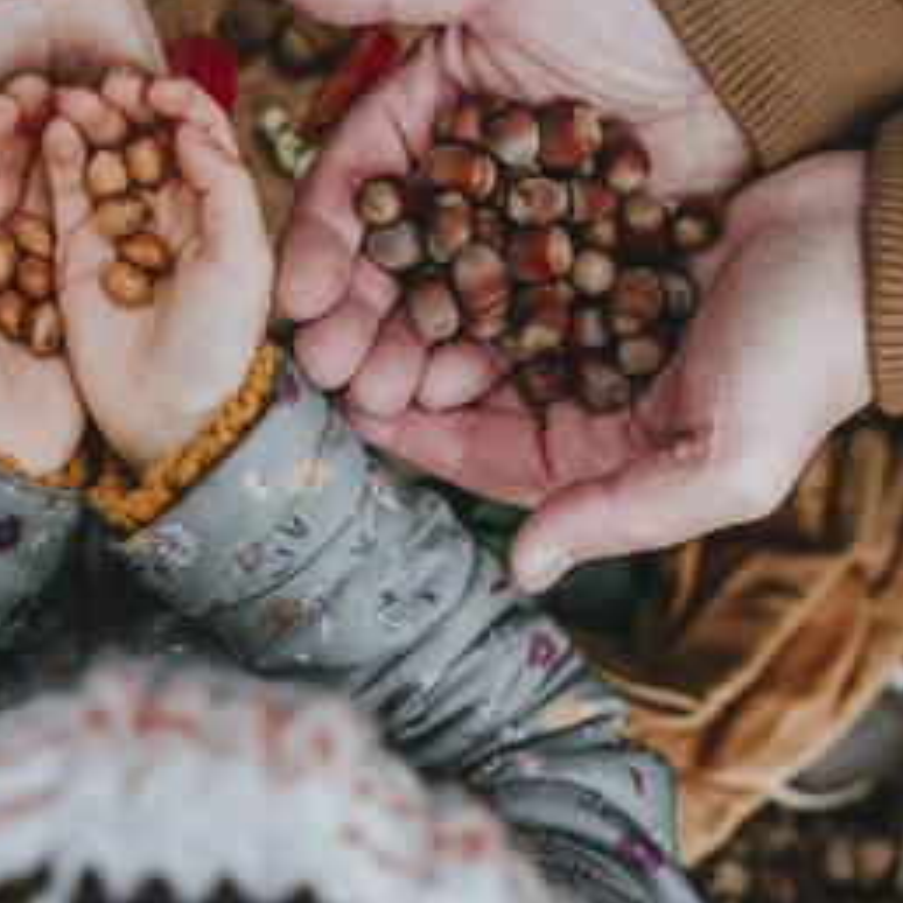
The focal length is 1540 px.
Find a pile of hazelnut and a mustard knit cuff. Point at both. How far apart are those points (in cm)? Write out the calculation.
Pile of hazelnut: pixel (540, 246), depth ≈ 43.0 cm
Mustard knit cuff: pixel (778, 5), depth ≈ 43.1 cm
Gap in the image plane ≈ 9.5 cm
Depth gap = 43.1 - 43.0 = 0.1 cm
Distance = √(gap in the image plane² + depth gap²) = √(9.5² + 0.1²) = 9.5 cm
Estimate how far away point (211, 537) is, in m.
0.351
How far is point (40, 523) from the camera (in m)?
0.357
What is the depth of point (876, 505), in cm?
53.8
